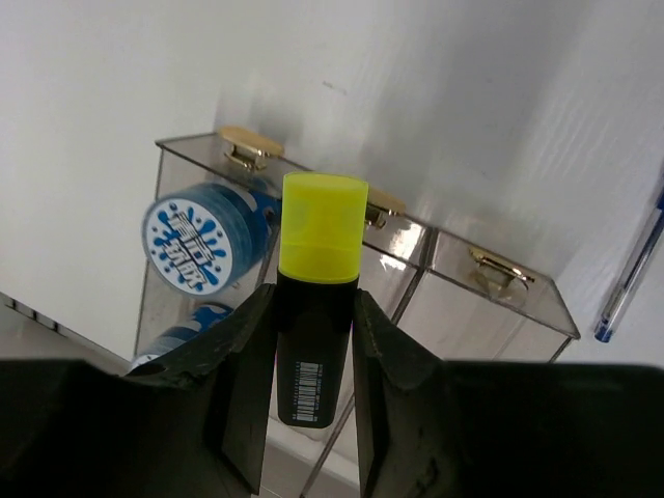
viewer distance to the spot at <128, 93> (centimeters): 29.0
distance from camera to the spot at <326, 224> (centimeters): 12.7
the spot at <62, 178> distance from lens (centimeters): 33.8
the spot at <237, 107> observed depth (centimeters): 26.8
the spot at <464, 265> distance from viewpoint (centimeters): 21.8
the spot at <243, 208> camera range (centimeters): 23.7
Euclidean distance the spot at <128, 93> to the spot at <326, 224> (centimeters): 24.2
